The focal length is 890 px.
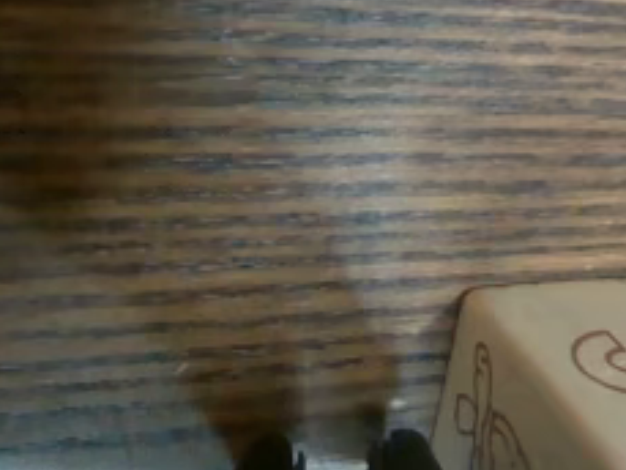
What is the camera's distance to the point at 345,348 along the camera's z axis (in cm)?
9.5

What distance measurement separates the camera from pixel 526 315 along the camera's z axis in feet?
0.301

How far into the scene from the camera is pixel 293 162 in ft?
0.272

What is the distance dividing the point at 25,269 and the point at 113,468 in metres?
0.026

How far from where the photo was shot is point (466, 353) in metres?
0.096

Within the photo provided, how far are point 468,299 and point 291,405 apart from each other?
22mm

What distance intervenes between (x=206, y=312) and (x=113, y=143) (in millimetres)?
20

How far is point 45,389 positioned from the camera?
3.44 inches

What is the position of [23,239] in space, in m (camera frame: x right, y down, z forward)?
(-0.026, 0.000, 0.079)

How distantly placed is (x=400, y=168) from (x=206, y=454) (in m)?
0.037

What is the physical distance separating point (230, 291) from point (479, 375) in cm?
2.7

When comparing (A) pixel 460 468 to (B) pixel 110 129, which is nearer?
(B) pixel 110 129

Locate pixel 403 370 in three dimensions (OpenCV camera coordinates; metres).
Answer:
(0.010, 0.015, 0.099)

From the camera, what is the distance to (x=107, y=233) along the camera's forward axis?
3.20 inches

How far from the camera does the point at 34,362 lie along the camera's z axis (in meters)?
0.086

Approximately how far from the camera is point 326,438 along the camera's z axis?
0.100 metres

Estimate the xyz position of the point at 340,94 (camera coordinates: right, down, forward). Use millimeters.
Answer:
(2, -13, 81)

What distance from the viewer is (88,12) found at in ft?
0.234
